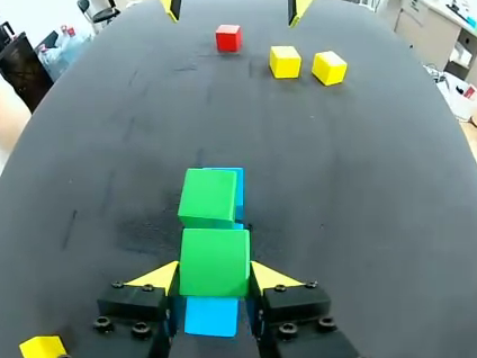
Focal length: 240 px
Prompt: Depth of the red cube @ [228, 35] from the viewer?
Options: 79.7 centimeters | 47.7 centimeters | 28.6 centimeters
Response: 28.6 centimeters

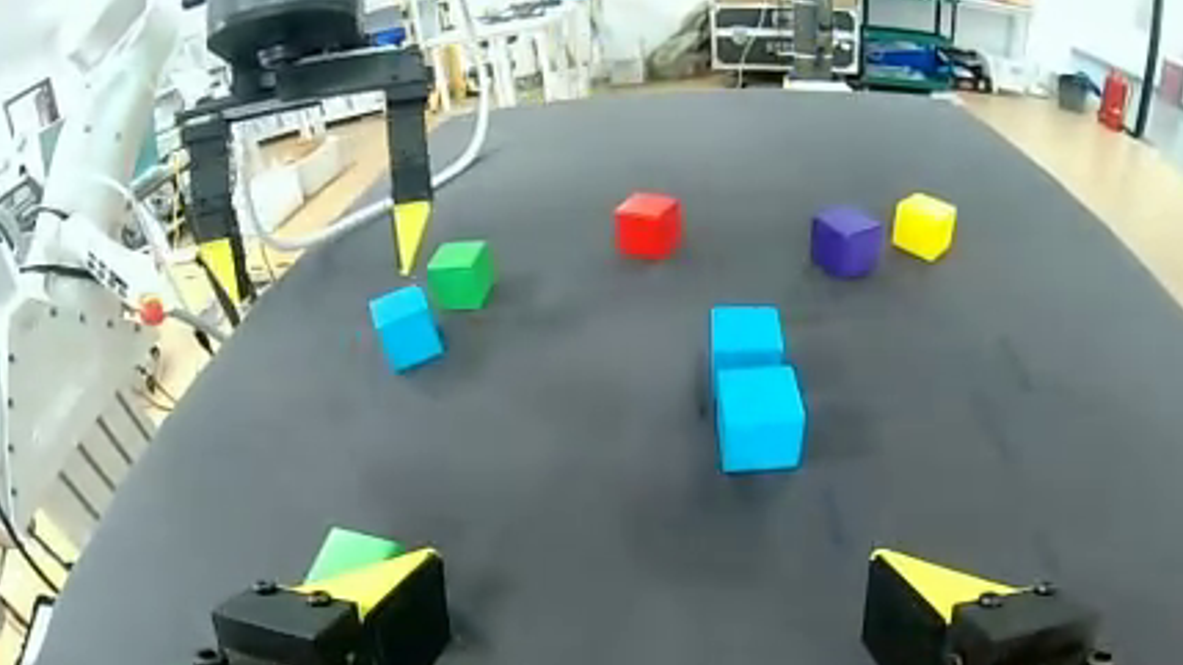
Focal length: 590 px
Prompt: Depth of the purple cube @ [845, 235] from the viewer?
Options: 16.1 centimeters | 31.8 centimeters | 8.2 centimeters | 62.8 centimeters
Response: 31.8 centimeters

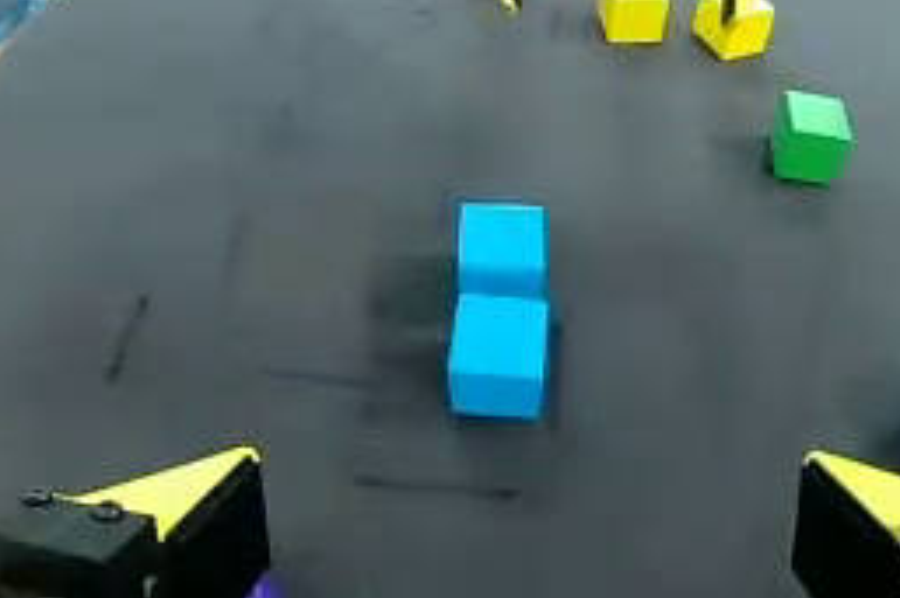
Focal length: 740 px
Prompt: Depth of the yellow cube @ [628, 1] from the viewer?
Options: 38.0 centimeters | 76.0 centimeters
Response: 38.0 centimeters

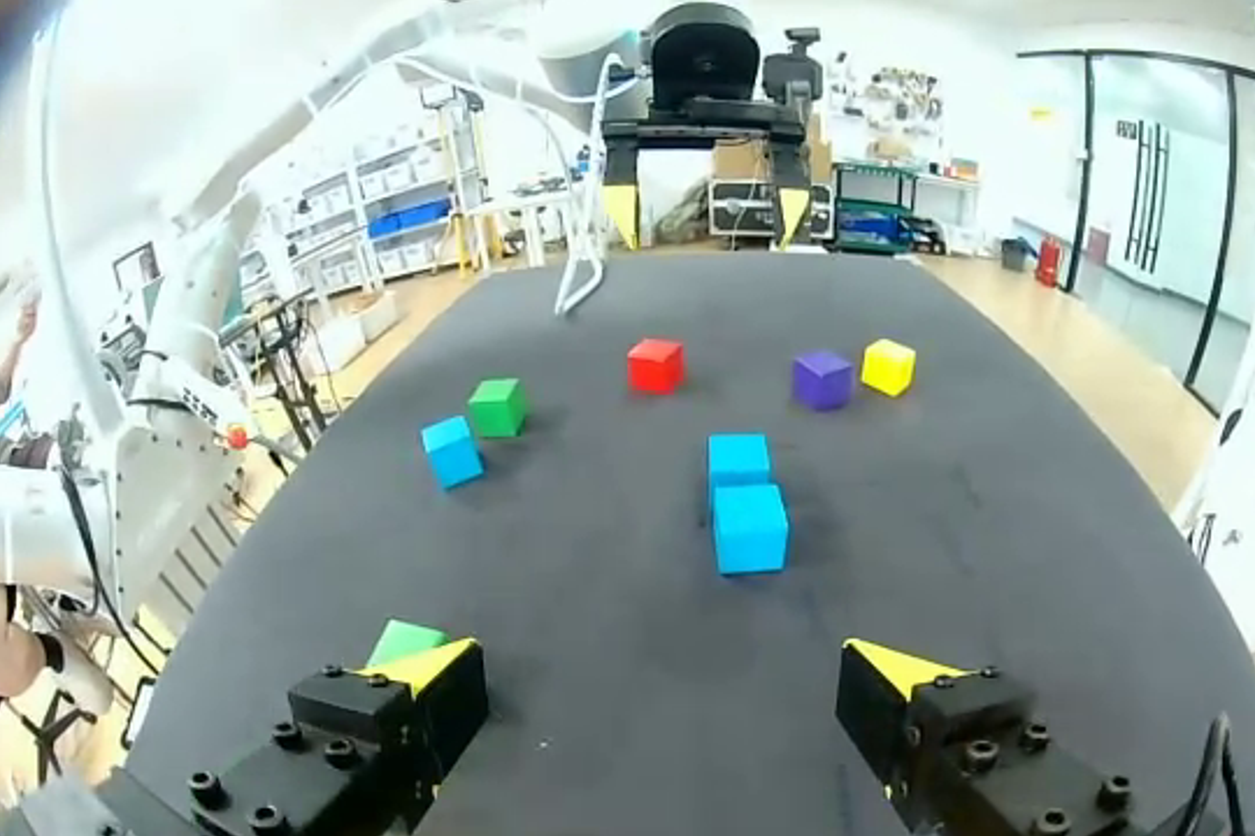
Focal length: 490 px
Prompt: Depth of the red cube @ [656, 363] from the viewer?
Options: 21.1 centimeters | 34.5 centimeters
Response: 34.5 centimeters

